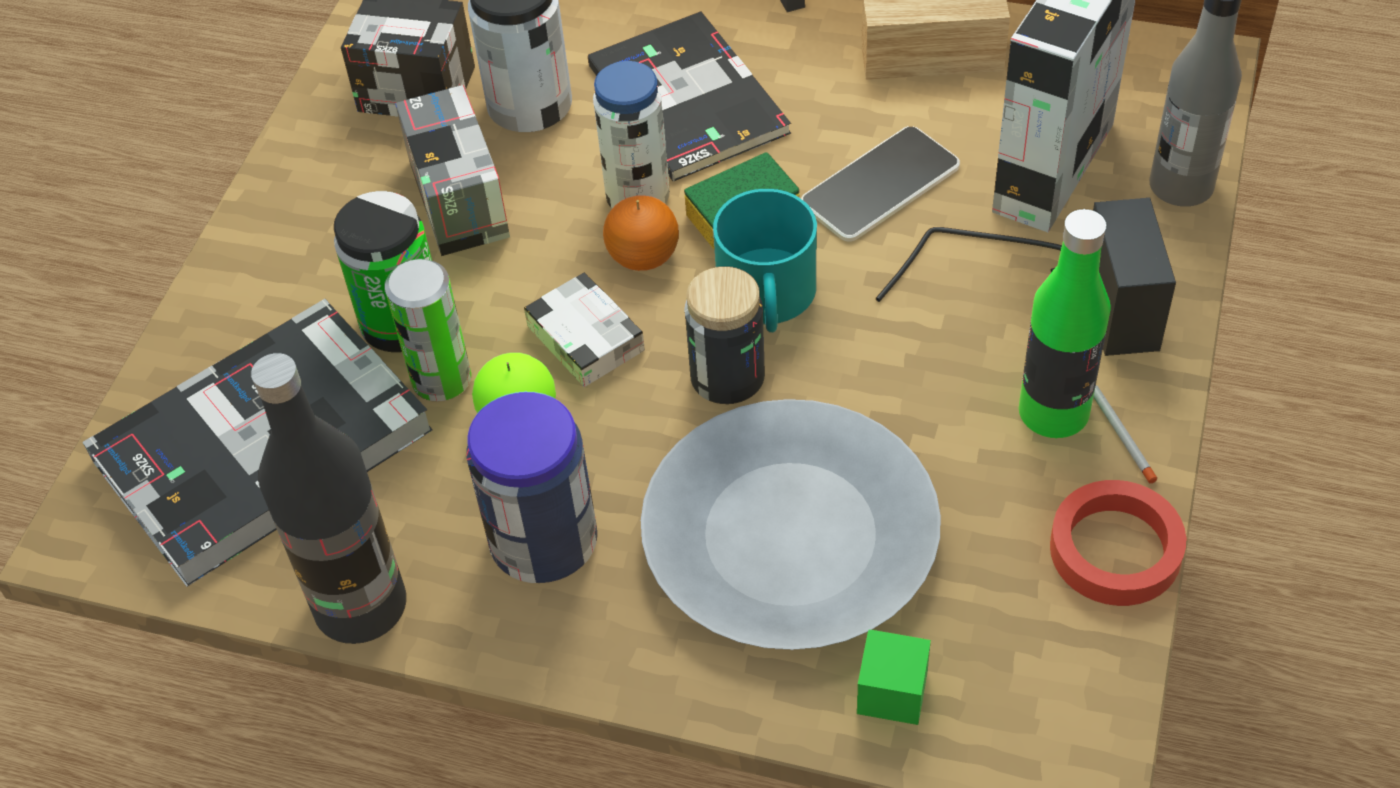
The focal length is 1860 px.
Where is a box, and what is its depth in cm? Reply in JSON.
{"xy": [453, 170], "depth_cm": 167.6}
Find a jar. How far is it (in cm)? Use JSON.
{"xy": [374, 254], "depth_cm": 154.7}
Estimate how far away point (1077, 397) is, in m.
1.518
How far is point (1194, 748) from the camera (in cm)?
235.6
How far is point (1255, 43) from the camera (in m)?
1.841
